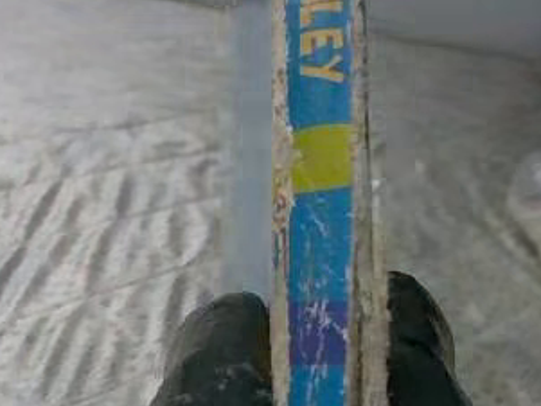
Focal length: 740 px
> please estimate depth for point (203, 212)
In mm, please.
Approximately 724 millimetres
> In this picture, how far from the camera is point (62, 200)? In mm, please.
Approximately 699 millimetres
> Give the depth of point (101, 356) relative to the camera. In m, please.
Approximately 0.513 metres
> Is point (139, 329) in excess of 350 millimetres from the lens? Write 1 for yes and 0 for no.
1
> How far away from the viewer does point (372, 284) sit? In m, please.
Approximately 0.064 metres
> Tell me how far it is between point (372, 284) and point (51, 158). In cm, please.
Approximately 74.7 centimetres
